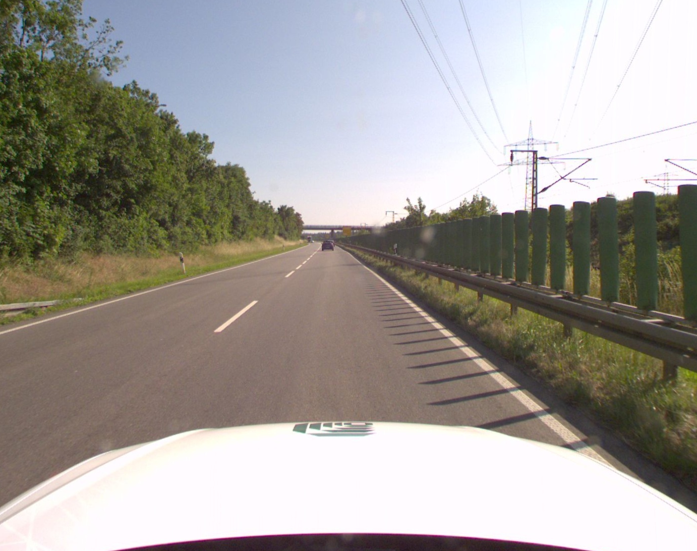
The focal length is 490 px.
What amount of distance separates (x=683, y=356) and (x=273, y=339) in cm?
522

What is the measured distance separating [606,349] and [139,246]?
2436cm

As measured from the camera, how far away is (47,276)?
15969mm

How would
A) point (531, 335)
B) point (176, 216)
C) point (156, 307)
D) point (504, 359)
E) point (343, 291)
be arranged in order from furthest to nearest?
point (176, 216)
point (343, 291)
point (156, 307)
point (531, 335)
point (504, 359)

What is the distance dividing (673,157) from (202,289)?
29.2m

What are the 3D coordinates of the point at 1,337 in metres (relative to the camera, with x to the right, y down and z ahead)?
(-5.79, 1.01, 7.99)

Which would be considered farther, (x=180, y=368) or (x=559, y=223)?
(x=559, y=223)

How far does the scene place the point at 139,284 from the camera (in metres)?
16.6

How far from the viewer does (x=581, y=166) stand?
30.1 m

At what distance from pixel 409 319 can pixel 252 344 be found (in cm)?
328

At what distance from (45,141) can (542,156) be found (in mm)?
26313

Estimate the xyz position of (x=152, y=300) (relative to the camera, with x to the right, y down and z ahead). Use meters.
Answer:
(-5.15, 0.63, 12.65)

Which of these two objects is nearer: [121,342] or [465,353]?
[465,353]

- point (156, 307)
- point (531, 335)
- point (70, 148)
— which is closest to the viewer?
point (531, 335)

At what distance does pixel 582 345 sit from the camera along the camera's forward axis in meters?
6.23

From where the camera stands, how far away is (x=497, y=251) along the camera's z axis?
975 cm

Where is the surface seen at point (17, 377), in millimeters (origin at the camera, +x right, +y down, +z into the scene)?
(-3804, 1140, 5542)

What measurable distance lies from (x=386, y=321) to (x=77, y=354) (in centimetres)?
497

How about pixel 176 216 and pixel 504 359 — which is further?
pixel 176 216

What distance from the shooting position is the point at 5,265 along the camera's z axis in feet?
45.9

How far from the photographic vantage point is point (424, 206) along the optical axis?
31.3 meters

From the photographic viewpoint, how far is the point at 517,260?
845 centimetres

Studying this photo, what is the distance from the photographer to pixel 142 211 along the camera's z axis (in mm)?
25097
